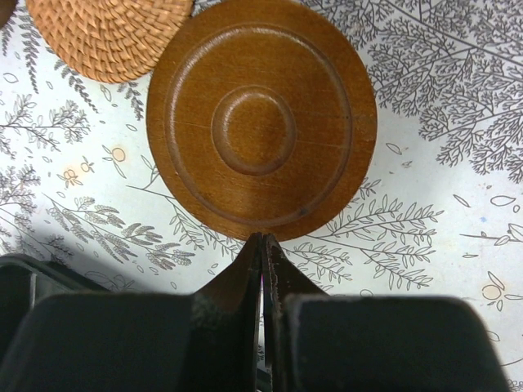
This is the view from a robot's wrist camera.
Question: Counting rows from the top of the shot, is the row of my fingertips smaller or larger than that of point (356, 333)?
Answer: smaller

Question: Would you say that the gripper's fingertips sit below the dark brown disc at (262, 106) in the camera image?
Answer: yes

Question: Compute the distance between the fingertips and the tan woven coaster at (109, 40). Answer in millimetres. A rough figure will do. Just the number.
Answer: 125

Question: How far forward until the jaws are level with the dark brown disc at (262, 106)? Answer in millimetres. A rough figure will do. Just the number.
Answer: 41

